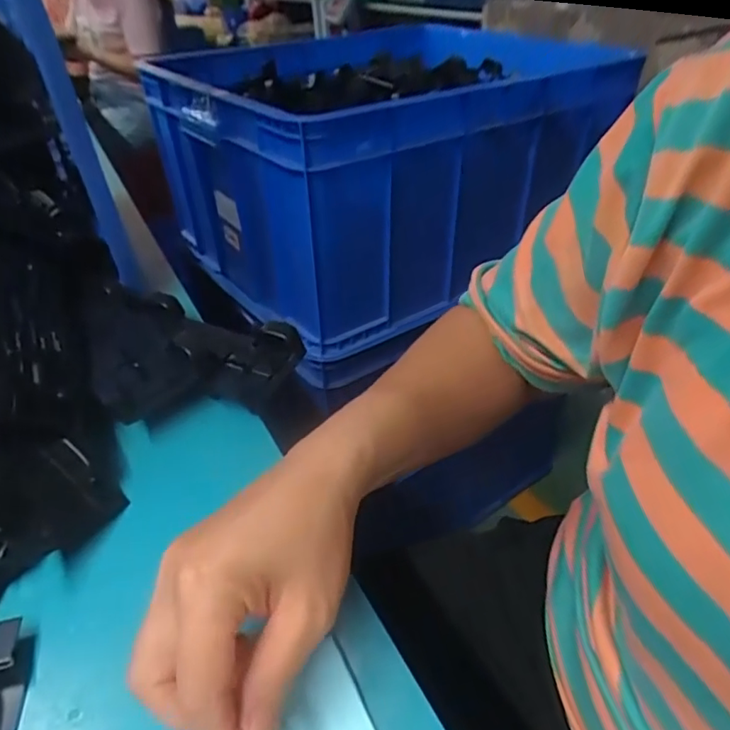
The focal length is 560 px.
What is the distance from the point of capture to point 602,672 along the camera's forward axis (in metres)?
0.34

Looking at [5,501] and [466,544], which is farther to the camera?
[466,544]

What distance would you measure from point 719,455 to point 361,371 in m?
0.53

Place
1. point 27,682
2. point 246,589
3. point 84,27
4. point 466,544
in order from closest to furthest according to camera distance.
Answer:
point 246,589
point 27,682
point 466,544
point 84,27

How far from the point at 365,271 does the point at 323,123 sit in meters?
0.20

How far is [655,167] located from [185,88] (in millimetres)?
609

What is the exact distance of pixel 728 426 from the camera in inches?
9.02

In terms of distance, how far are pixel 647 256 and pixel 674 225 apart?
0.057 feet

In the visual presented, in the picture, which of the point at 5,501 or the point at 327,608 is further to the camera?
the point at 5,501

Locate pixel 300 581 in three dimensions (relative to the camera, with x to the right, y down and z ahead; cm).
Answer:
(-2.6, 8.7, 22.5)

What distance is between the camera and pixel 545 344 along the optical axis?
0.32 m

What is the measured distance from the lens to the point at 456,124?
64.2 cm

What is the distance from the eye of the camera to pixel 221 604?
20.9cm

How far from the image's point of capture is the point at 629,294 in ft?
0.88

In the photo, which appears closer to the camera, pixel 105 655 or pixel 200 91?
pixel 105 655

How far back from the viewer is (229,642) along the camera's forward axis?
208mm

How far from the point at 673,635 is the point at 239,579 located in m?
0.20

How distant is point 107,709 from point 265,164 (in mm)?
523

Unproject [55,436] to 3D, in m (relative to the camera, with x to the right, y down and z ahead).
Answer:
(-0.197, 0.045, 0.356)

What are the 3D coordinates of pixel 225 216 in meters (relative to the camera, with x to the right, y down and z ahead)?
(-0.200, -0.212, 0.802)

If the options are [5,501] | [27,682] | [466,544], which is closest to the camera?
[27,682]

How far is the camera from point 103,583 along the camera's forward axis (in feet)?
1.04

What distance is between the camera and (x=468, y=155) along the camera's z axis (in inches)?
27.10
